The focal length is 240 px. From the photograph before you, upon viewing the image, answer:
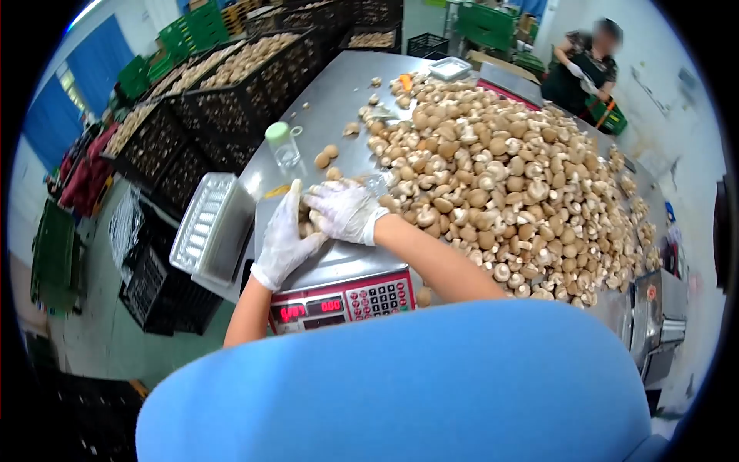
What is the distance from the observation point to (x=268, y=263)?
13.93 inches

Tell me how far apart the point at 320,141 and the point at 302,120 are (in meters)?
0.149

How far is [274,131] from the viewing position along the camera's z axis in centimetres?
53.8

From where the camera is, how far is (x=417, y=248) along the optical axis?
343 millimetres

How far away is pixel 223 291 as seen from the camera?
1.686 ft

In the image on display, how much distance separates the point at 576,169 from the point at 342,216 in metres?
0.537

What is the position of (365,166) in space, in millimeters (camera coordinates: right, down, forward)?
(-14, -188, 646)

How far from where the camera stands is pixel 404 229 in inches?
13.91

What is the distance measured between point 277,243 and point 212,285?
12.35 inches

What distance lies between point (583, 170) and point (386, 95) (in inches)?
28.36

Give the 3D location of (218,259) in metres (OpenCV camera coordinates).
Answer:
(-0.345, 0.057, 0.453)

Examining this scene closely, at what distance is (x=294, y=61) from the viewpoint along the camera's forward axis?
29.98 inches

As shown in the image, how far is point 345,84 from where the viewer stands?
816mm

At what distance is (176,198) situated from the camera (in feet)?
3.076

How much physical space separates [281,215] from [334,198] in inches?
3.88

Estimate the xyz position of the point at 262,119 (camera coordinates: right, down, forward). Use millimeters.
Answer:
(-419, -444, 773)

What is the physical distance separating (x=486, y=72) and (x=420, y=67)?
0.298 metres

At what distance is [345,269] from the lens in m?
0.430
